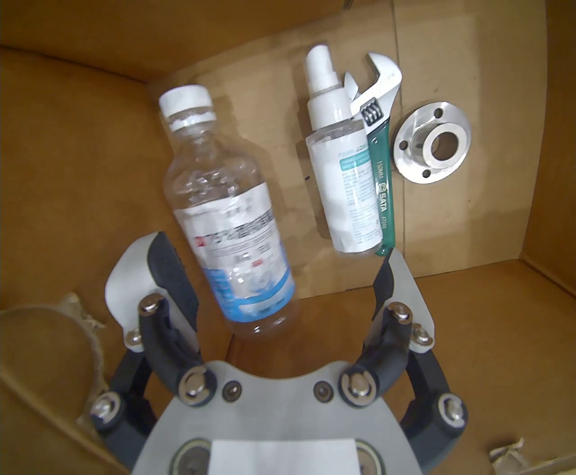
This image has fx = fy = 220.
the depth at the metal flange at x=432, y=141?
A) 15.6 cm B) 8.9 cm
A
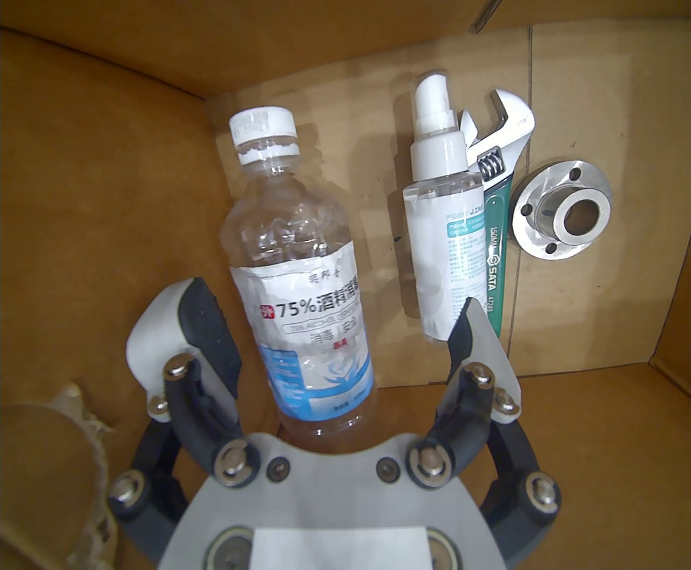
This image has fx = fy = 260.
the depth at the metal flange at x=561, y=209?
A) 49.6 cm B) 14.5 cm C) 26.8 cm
B
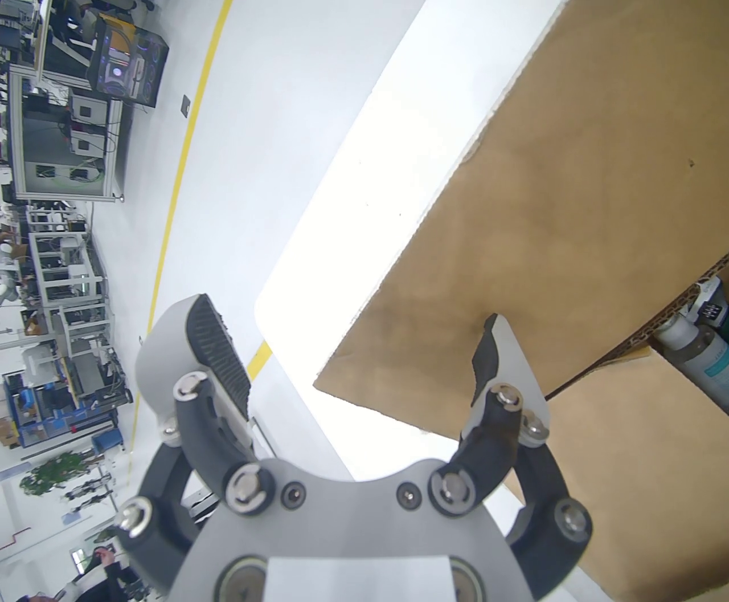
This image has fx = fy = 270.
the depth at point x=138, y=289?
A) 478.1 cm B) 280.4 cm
B
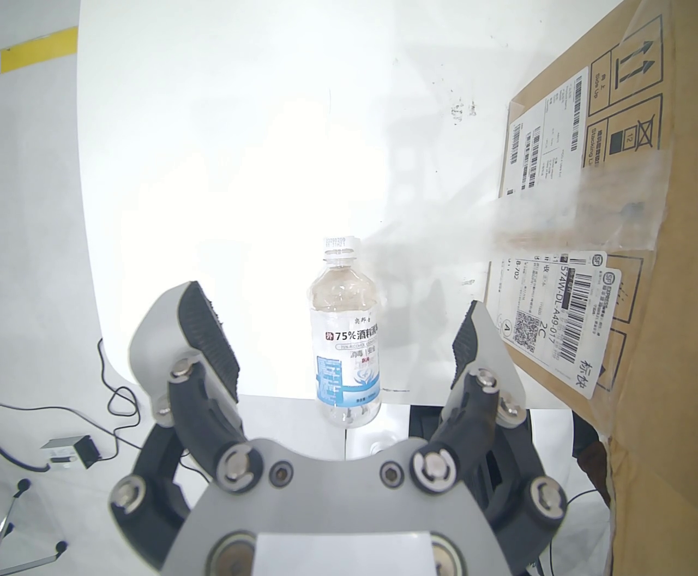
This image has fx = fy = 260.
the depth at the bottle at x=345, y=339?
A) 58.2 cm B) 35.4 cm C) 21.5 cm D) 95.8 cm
C
